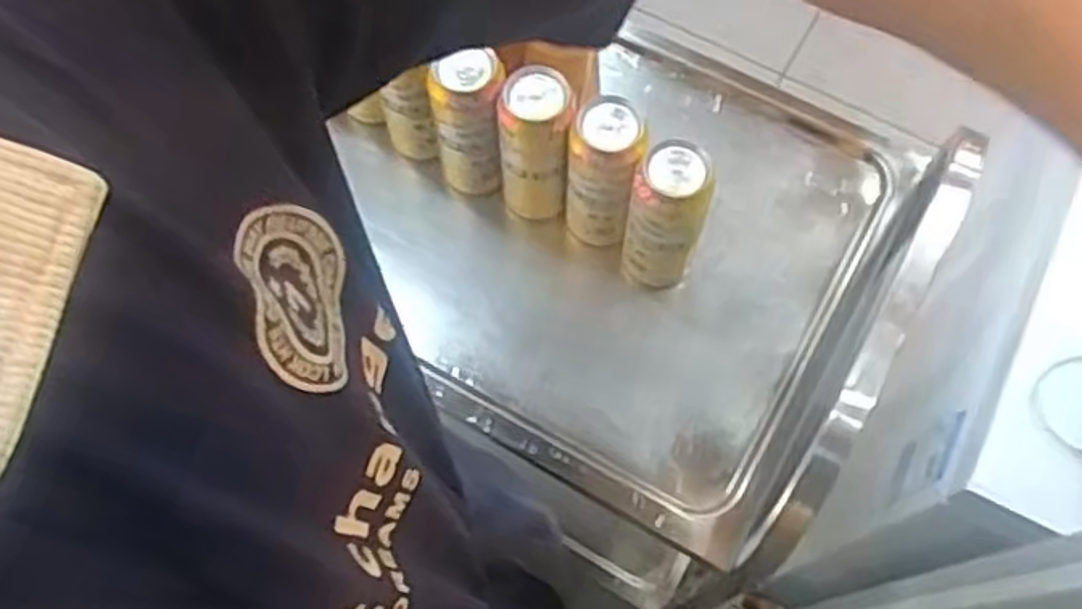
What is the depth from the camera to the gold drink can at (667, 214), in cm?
83.9
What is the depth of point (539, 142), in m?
0.836
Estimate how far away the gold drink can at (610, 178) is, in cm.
85.9
